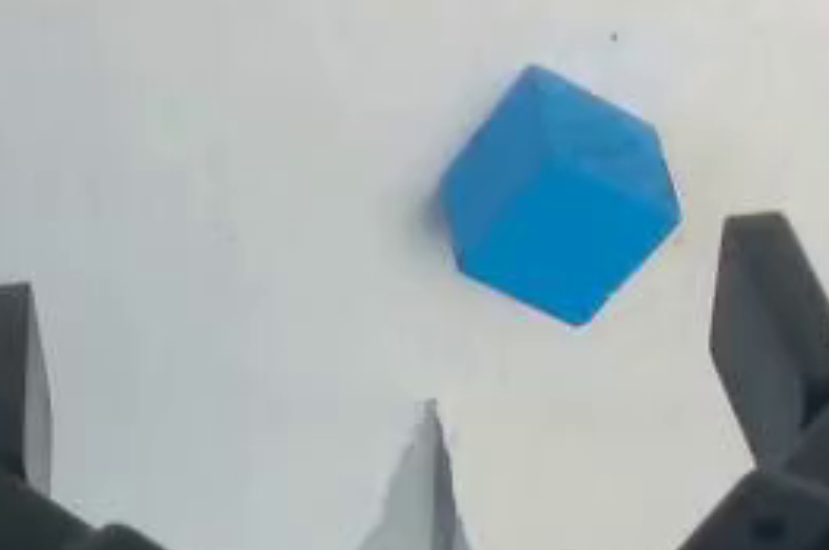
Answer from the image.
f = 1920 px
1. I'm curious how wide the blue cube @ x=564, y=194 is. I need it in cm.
Roughly 6.9 centimetres.
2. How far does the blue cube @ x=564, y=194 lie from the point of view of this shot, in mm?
Roughly 571 millimetres.
